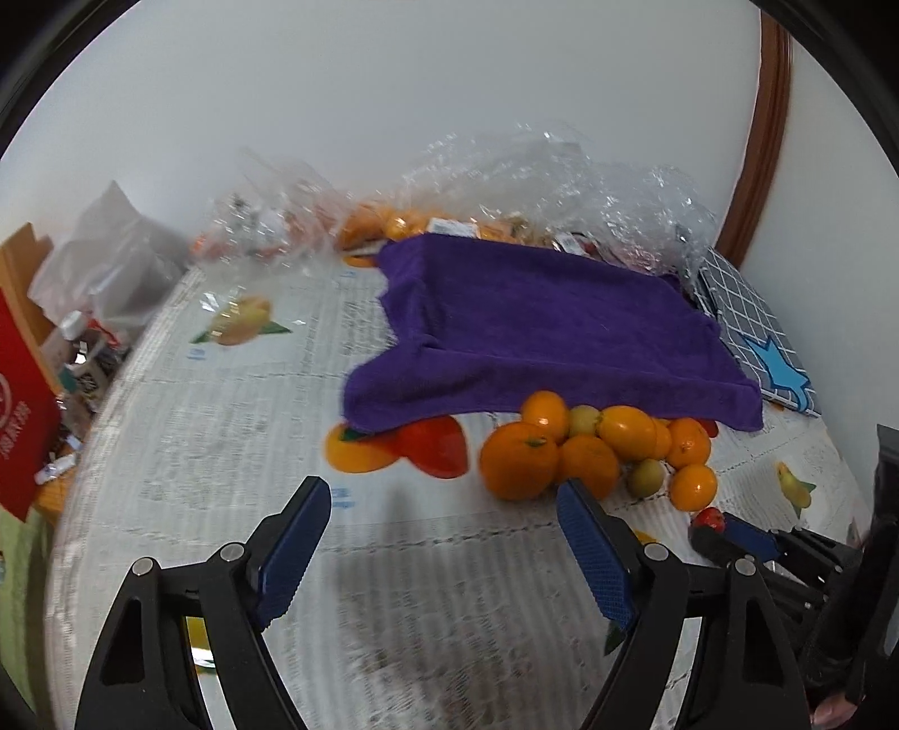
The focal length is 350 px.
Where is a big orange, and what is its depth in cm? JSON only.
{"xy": [520, 457], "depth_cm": 16.4}
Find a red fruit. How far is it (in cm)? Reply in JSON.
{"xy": [432, 445], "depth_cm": 19.9}
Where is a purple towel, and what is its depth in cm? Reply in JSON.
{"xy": [491, 325], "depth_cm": 28.7}
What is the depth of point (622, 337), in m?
0.31
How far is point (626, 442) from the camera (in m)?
0.18
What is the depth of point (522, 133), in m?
0.38
